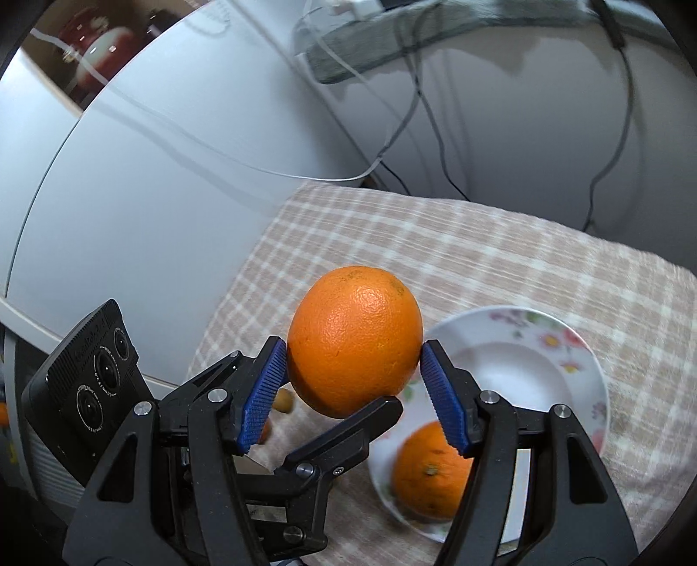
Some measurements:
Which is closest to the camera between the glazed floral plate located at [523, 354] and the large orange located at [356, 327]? The large orange.
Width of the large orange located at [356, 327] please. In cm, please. ~6.3 centimetres.
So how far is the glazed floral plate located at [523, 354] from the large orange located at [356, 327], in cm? ~14.1 centimetres.
